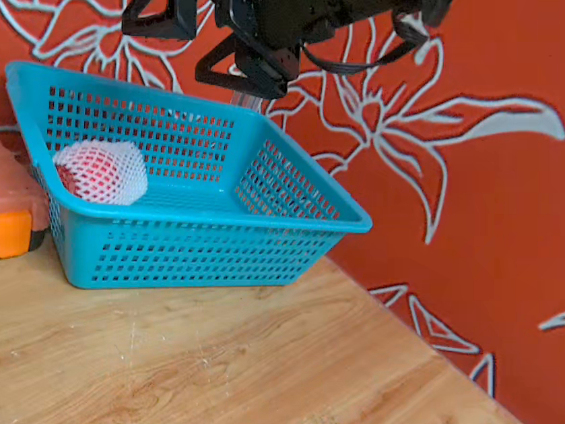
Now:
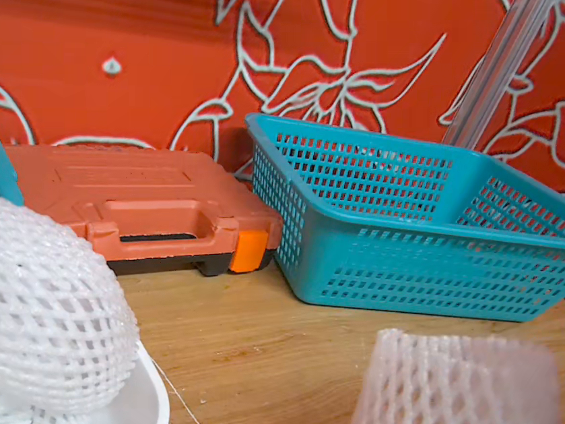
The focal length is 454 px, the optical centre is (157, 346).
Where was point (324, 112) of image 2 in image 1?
[108, 59]
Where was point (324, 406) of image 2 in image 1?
[81, 411]
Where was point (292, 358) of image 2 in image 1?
[54, 358]
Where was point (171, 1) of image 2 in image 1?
out of view
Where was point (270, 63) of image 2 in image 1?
out of view
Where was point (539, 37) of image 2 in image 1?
out of view
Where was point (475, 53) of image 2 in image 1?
hidden
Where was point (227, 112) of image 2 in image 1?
out of view
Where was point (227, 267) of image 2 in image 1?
out of view
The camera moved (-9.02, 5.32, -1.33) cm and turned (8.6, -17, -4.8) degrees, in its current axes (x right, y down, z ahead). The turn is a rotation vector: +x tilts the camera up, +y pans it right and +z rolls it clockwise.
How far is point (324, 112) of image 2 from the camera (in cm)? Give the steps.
Match in image 1: (108, 59)
Lens distortion: small, but non-square pixels can throw off triangulation
Depth by eye: about 62.1 cm
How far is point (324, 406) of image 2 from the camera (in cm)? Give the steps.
Match in image 1: (81, 411)
Lens distortion: small
Without the rotation = (81, 411) rotated by (-8.6, 17, 4.8) degrees = (208, 481)
Disparity in x = 208 - 324 = -116 px
Pixels from centre = 208 - 157 = 51 px
Depth = (focal length * move right - pixels from centre * move ahead) / disparity = (454 * (-9.02) - 51 * (-1.33)) / (-116) = (-4095.08 - (-67.83)) / (-116) = -4027.25 / (-116) = 34.7 cm
